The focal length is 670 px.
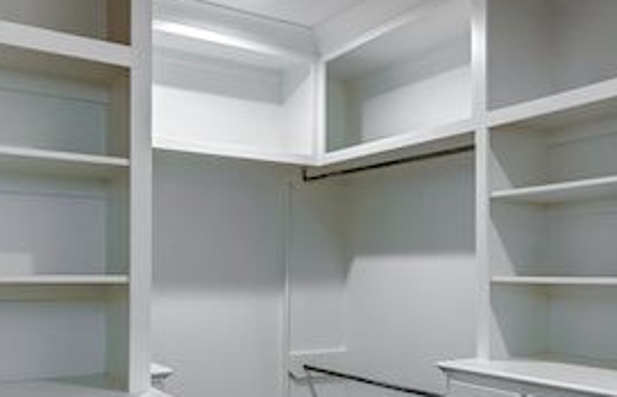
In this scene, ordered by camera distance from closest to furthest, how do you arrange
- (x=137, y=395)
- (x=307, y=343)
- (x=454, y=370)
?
(x=137, y=395) → (x=454, y=370) → (x=307, y=343)

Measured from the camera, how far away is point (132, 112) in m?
1.99

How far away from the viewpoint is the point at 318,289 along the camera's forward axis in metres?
3.70

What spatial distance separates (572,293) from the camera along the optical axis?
2.47 m

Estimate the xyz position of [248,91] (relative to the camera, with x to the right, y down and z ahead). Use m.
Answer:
(-0.29, -0.54, 3.61)

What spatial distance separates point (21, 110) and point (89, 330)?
716 mm

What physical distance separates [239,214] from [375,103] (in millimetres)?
939

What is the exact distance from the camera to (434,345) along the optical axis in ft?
10.3

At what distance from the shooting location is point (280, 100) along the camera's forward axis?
3.71 m

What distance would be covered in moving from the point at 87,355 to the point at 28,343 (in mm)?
176

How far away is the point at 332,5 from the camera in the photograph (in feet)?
10.3

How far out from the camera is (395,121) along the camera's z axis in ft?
11.4

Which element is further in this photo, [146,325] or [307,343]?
[307,343]

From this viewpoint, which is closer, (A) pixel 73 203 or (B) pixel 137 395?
(B) pixel 137 395

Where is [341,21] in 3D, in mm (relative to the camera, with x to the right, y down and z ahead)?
(171, -817, 3259)

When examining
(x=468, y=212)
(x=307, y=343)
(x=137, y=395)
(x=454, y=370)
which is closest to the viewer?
(x=137, y=395)

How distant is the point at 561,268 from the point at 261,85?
73.9 inches

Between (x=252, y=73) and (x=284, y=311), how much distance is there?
1.26 metres

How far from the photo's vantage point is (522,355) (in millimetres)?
2424

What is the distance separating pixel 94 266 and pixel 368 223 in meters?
1.73

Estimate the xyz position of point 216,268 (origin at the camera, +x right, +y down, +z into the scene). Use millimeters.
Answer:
(-455, 371, 3460)

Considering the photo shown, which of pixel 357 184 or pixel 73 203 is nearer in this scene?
pixel 73 203

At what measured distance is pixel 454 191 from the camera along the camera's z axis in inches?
122
